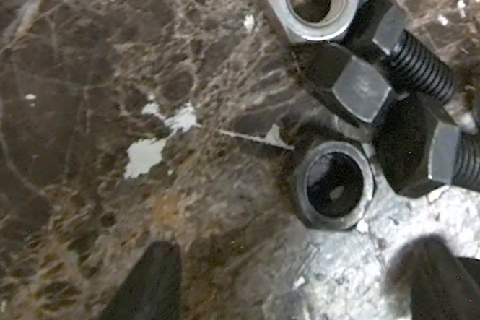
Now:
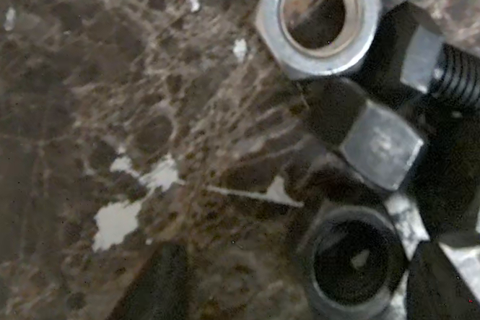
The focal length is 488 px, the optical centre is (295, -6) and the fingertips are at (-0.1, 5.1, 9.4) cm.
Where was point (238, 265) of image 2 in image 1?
[241, 194]
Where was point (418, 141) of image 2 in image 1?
[388, 88]
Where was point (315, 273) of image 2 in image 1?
[306, 191]
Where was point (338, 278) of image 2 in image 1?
[321, 202]
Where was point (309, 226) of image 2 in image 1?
[300, 161]
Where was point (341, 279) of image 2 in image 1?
[323, 203]
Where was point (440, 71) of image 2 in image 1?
[399, 46]
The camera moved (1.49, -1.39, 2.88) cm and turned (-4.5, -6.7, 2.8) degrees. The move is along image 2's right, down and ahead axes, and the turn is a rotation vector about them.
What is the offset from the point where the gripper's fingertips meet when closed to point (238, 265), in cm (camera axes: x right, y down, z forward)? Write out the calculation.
Match in image 1: (241, 194)
Lens distortion: small
Corrected for the turn = (241, 194) rotated by (4.5, 6.7, -2.8) degrees = (308, 151)
Shift in y = 151 - 265 = -114 px
Pixels from centre = 151 - (-6) = 157 px
Depth = (focal length * move down - pixels from centre * move ahead) / shift = (488 * (-1.39) - 157 * 2.88) / (-114) = (-678.32 - 452.16) / (-114) = -1130.48 / (-114) = 9.9 cm
Right of the camera ≈ -1.2 cm
Down from the camera ≈ 5.2 cm
Offset = (right, down, depth) - fingertips = (-1.2, 5.2, 9.9) - (-0.1, 5.1, 9.4) = (-1.1, 0.1, 0.5) cm
Would closing now pinch that exact spot? yes
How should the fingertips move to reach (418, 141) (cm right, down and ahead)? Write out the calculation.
Match in image 1: (388, 88)
Lens distortion: small
Corrected for the turn = (388, 88) rotated by (4.5, 6.7, -2.8) degrees = (451, 45)
Shift in y = 45 - 141 = -96 px
Pixels from centre = 45 - (-6) = 51 px
Depth = (focal length * move down - pixels from centre * move ahead) / shift = (488 * (-1.39) - 51 * 2.88) / (-96) = (-678.32 - 146.88) / (-96) = -825.2 / (-96) = 8.6 cm
Right of the camera ≈ 2.2 cm
Down from the camera ≈ 2.4 cm
Offset = (right, down, depth) - fingertips = (2.2, 2.4, 8.6) - (-0.1, 5.1, 9.4) = (2.3, -2.7, -0.8) cm
Would closing now pinch that exact spot? no
